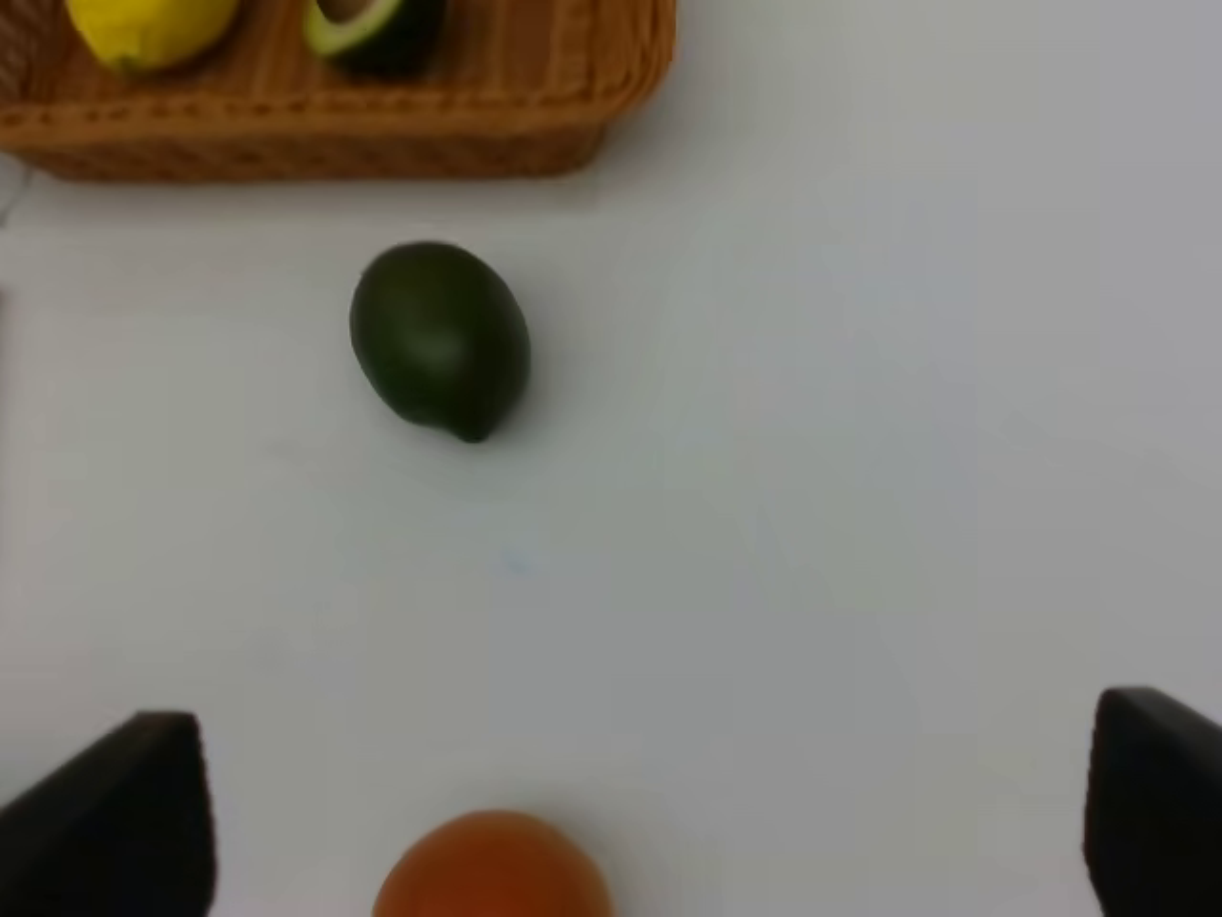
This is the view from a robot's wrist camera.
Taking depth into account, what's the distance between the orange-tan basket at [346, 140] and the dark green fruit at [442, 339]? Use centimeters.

About 11.4 centimeters.

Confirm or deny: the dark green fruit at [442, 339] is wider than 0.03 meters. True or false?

true

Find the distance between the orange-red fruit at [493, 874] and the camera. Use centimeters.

31.2 centimeters from the camera.

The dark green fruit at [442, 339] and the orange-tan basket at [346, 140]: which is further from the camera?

The orange-tan basket, it's more distant.

